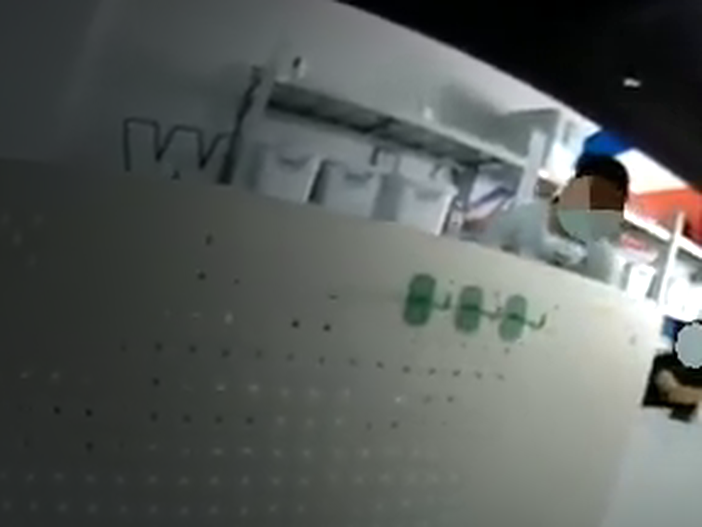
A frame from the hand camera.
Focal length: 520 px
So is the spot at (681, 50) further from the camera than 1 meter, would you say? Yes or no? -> yes
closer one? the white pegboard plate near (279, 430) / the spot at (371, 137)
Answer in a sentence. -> The nearer to the camera, of the white pegboard plate near (279, 430) and the spot at (371, 137), is the white pegboard plate near (279, 430).
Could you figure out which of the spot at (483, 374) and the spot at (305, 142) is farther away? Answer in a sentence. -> Of the pair the spot at (483, 374) and the spot at (305, 142), the one farther out is the spot at (305, 142).
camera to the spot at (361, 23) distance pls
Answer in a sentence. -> From where the picture was taken, the spot at (361, 23) is about 2.9 meters away.
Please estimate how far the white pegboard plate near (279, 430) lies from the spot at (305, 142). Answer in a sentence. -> The distance from the white pegboard plate near (279, 430) to the spot at (305, 142) is 2.6 meters.
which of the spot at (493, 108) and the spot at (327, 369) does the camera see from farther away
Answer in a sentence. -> Of the spot at (493, 108) and the spot at (327, 369), the one sitting further away is the spot at (493, 108).
